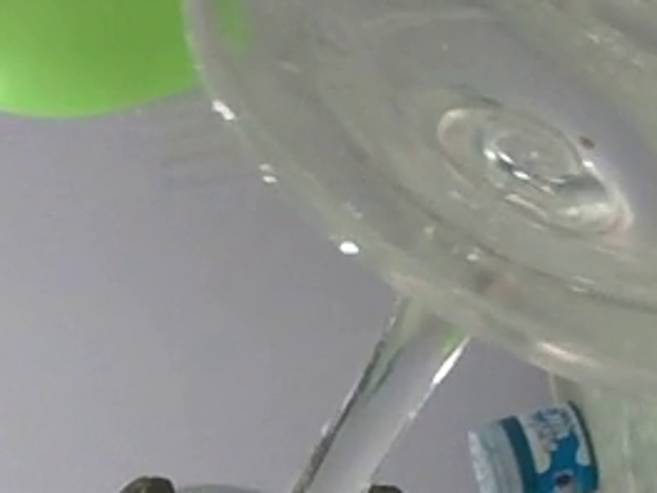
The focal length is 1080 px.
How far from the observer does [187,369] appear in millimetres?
797

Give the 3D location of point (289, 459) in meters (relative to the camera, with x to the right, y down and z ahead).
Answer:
(-0.029, 0.158, 0.790)

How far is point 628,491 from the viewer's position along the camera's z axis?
631mm

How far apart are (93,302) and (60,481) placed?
135mm

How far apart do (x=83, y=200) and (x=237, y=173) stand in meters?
0.117

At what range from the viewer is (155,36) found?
0.357 meters

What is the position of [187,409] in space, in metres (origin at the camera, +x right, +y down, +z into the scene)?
(-0.105, 0.121, 0.793)

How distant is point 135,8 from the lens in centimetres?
35.3

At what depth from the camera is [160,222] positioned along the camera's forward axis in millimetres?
811

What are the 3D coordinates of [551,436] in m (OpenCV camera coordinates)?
(0.145, 0.124, 0.697)

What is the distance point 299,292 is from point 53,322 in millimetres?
185

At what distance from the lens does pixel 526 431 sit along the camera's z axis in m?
0.702

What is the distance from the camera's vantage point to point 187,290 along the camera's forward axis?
0.805 meters

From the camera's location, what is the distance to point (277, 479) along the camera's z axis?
0.787 m

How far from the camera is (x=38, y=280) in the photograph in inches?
31.63
